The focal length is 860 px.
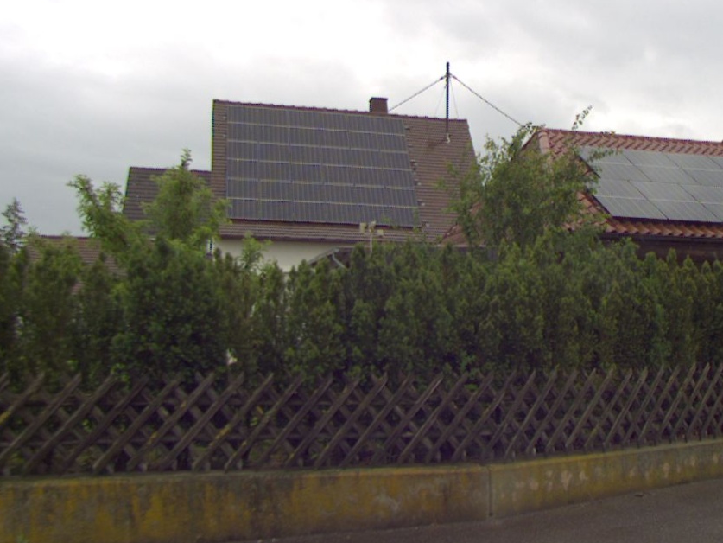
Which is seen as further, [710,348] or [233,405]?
[710,348]

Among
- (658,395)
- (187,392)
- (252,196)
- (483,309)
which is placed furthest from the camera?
(252,196)

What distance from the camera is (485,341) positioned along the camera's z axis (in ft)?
19.4

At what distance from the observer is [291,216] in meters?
27.5

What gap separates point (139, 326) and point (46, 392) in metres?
0.70

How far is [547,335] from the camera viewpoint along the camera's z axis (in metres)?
6.44

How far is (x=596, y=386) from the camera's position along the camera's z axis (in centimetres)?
604

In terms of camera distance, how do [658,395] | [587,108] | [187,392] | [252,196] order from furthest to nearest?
[252,196]
[587,108]
[658,395]
[187,392]

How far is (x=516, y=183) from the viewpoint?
999 cm

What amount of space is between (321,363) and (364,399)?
0.36m

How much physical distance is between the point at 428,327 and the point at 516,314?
66cm

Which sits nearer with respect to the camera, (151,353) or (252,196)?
(151,353)

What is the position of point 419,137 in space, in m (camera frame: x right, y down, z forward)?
(2.15, -4.69, 31.23)

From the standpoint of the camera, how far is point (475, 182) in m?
11.1

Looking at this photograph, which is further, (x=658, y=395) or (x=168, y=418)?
(x=658, y=395)

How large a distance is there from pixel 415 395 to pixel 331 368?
22.4 inches

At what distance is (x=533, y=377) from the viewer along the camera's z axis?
20.9 feet

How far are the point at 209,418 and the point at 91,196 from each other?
5026mm

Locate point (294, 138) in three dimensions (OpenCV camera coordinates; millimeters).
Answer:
(-2227, -4407, 29920)

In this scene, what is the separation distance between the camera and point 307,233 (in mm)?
27125

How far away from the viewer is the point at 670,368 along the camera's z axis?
7005 millimetres

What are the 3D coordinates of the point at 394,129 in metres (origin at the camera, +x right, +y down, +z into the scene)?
(1.23, -4.96, 31.15)

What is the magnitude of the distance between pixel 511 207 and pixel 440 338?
461 cm
